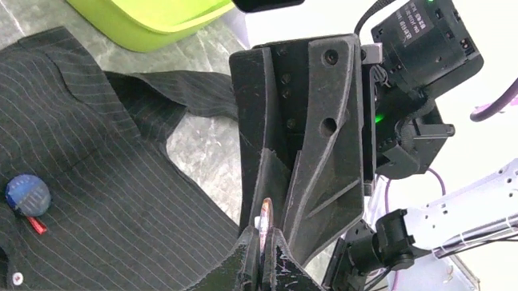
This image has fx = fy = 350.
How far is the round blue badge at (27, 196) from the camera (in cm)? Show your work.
Real size ≈ 3.9 cm
Endpoints: (14, 210), (43, 181)
Apparent size = √((43 − 14)² + (210 − 181)²) = 41 px
Depth = focal length × real size ÷ apparent size = 350 × 3.9 ÷ 41 = 33.3 cm
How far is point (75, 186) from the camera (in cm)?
38.4
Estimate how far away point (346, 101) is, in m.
0.167
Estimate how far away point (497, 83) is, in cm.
65.4
